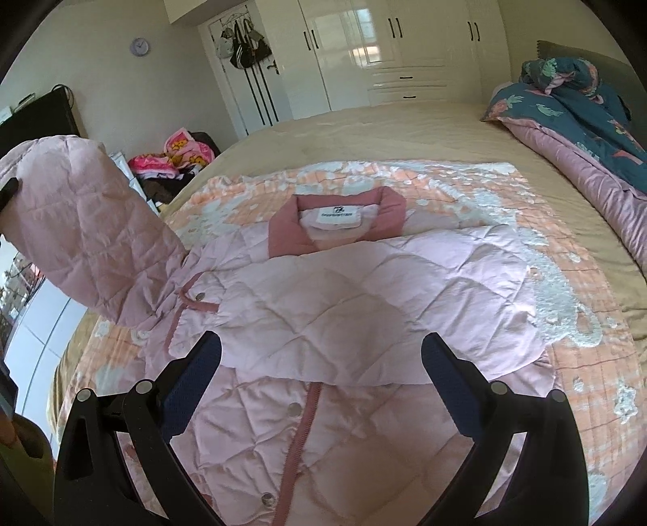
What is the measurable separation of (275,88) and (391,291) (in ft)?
10.267

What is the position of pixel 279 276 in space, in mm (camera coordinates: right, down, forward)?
(-53, 13, 308)

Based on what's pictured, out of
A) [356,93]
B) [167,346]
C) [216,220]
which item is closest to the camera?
[167,346]

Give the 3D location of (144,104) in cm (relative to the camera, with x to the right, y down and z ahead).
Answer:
(-159.5, -144.5, 143.7)

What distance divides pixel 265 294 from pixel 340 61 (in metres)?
2.460

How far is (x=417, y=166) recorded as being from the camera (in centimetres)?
54.9

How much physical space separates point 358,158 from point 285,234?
0.416 meters

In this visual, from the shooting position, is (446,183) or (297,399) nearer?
(297,399)

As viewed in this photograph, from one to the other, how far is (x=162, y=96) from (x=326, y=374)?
2739 mm

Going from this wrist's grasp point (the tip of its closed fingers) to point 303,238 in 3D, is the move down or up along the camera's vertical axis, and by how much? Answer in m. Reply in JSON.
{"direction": "up", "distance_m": 0.079}

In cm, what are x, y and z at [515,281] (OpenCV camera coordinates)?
(21.3, 1.7, 21.1)

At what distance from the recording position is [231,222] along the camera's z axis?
0.557 meters

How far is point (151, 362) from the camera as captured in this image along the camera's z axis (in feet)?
0.904

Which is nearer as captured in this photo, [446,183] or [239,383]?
[239,383]

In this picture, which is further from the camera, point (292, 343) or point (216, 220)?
point (216, 220)

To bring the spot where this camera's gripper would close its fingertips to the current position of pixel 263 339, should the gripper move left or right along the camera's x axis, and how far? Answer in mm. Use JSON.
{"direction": "left", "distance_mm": 62}

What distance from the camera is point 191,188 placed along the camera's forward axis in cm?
87.2

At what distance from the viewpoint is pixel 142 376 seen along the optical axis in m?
0.258

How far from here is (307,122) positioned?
1.270m

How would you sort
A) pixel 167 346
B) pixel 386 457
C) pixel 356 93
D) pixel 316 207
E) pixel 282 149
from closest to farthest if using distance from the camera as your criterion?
1. pixel 386 457
2. pixel 167 346
3. pixel 316 207
4. pixel 282 149
5. pixel 356 93

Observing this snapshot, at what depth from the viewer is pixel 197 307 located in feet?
0.977

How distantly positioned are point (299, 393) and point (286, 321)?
7.7 centimetres

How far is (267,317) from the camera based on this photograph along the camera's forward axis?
0.870ft

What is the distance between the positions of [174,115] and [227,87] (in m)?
1.058

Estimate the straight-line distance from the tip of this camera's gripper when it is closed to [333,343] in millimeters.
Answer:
105

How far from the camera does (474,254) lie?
0.813 feet

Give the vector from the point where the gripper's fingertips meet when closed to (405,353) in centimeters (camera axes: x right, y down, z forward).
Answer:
(7.3, 4.1, 7.4)
